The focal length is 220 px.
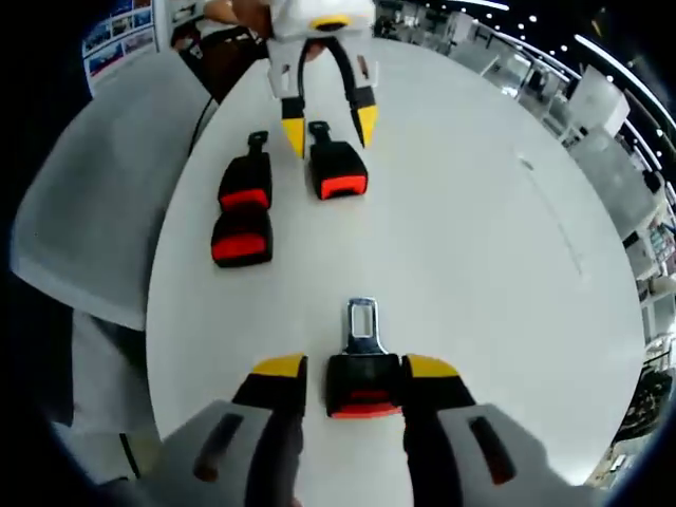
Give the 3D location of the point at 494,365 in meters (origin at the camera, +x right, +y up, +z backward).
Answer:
(0.138, -0.099, -0.155)

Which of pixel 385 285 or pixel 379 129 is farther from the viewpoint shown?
pixel 379 129

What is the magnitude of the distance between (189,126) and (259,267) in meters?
0.324

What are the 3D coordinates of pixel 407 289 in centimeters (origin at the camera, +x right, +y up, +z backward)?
(5.2, -2.6, -18.3)

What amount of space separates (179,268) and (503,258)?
13.43 inches

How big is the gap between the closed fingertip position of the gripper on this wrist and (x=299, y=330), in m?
0.054

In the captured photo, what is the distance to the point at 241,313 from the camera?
162mm

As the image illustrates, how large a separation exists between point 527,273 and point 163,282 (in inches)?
15.68

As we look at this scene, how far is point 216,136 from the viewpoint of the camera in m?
0.268

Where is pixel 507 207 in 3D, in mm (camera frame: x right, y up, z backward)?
(227, 72, -247)

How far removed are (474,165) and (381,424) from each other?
1.151 ft

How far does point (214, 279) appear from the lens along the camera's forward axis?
0.172 metres

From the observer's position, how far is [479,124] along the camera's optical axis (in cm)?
37.1

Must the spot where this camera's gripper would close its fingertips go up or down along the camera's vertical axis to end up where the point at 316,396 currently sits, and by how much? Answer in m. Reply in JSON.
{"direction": "down", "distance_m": 0.038}

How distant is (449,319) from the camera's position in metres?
0.173

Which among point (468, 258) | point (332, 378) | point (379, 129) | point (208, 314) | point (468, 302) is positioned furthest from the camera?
point (379, 129)

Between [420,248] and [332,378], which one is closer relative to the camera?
[332,378]

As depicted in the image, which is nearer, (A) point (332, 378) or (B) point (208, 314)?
(A) point (332, 378)

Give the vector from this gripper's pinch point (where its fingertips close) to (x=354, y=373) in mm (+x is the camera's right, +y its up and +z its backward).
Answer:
(2, -10, -3)

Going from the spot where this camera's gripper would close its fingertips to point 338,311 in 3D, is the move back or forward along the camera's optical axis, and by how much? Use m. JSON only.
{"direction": "forward", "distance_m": 0.045}

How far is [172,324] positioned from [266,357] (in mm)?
95

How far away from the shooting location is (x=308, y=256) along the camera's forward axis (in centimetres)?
19.0

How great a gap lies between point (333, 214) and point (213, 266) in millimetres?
123

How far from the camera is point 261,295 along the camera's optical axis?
0.560 ft

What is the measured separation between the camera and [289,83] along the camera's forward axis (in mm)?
152

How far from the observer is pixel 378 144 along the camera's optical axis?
0.894 feet

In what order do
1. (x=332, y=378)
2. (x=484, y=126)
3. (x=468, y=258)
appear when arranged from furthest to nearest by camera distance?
(x=484, y=126)
(x=468, y=258)
(x=332, y=378)
